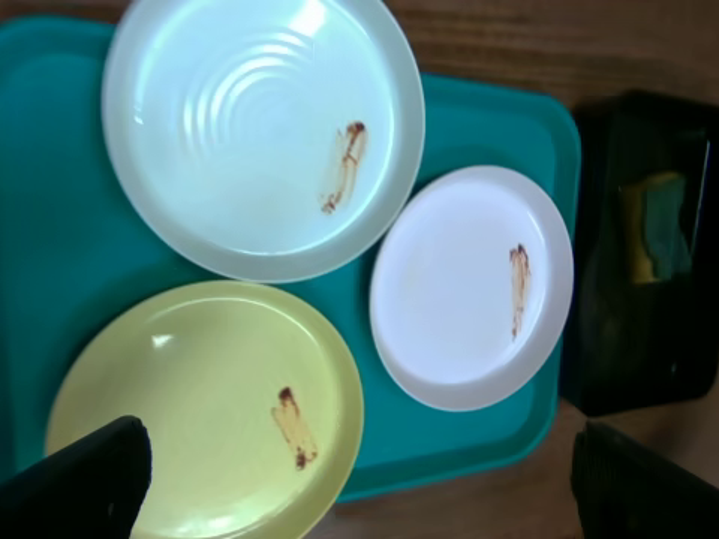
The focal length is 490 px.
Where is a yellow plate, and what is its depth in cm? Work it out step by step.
Location: (202, 404)
Endpoints: (51, 409), (363, 409)
Apparent size = 363 - 51 = 312 px
Real size ≈ 18.8 cm
Distance = focal length · real size / apparent size = 490 · 18.8 / 312 = 29.5 cm
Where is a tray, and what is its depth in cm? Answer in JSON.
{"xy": [8, 225], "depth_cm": 25.6}
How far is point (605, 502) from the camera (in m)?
0.083
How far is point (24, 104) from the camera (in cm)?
25.0
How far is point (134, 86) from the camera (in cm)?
25.5
